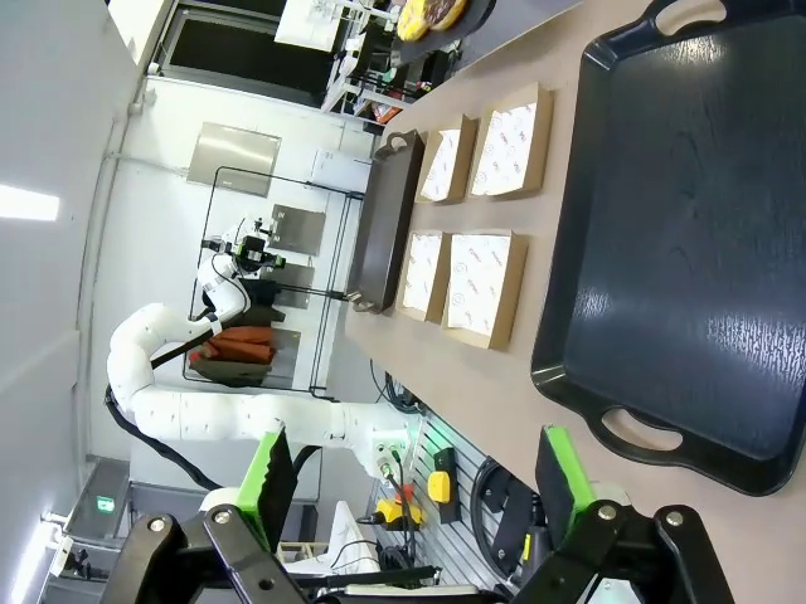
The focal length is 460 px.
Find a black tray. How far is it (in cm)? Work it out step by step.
Location: (387, 188)
Opposite edges: (367, 310), (401, 135)
Size in pixels = sqrt((401 - 367)^2 + (310 - 135)^2) = 178 px
Physical size: about 41.7 cm
Distance = focal length * physical size / size in pixels = 460 * 41.7 / 178 = 107.8 cm
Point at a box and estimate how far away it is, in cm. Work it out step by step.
Location: (488, 261)
Opposite edges: (477, 346), (491, 231)
Size in pixels = sqrt((491 - 477)^2 + (346 - 231)^2) = 116 px
Physical size: about 14.8 cm
Distance = focal length * physical size / size in pixels = 460 * 14.8 / 116 = 58.7 cm
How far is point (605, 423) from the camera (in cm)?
37.2
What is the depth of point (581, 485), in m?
0.098
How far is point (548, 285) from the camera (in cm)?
44.8
